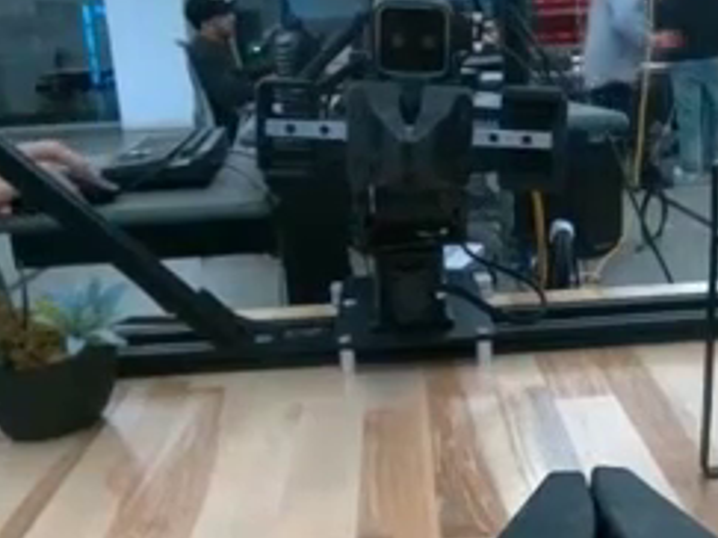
(1) From where this photo was taken, how far away is the point at (19,515)? I need it in centimetres.
Solution: 56.0
(2) Quick one: the point at (471,270) nearer the lens than the point at (494,518)? Write 1 for yes and 0 for no.
Solution: 0
(3) What distance is the point at (636,433) from the camera at? I need it in centimetres.
Solution: 58.6
(4) I'd like the distance from the camera to the point at (347,521). I need it in centimetres.
Solution: 51.3
